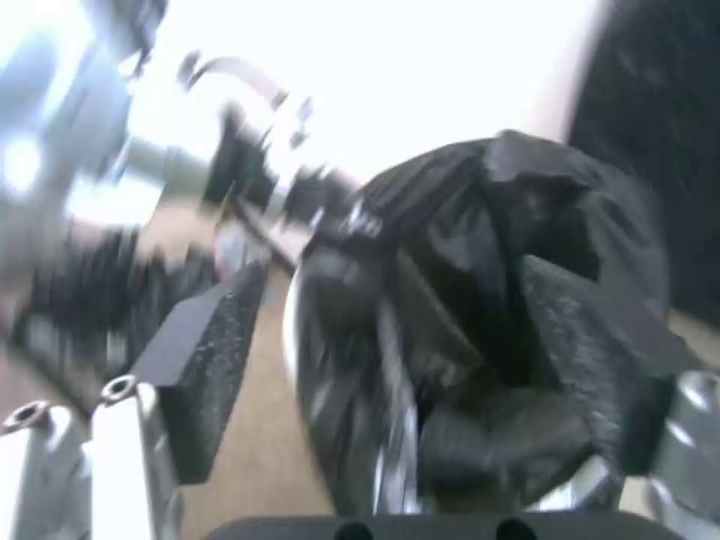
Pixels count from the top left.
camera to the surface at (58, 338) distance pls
34.2 inches.
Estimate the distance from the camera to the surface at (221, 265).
44.9 inches.
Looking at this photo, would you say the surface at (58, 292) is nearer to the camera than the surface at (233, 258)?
Yes.
